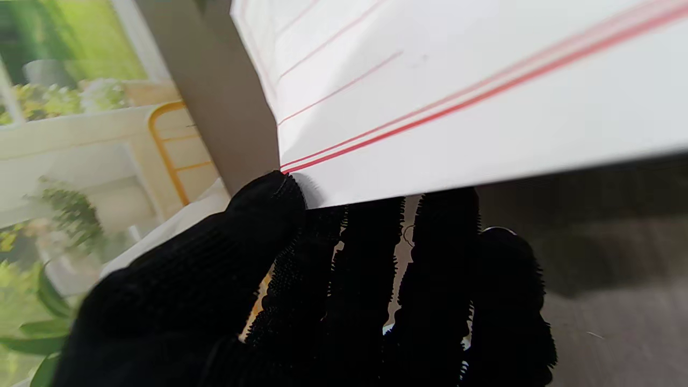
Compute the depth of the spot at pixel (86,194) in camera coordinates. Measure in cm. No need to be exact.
Estimated at 39 cm.

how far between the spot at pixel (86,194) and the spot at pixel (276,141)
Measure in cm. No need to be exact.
Estimated: 32 cm.

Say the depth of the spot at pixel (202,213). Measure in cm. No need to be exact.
Depth: 46 cm.

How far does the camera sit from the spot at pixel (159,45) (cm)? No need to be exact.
Around 46 cm.

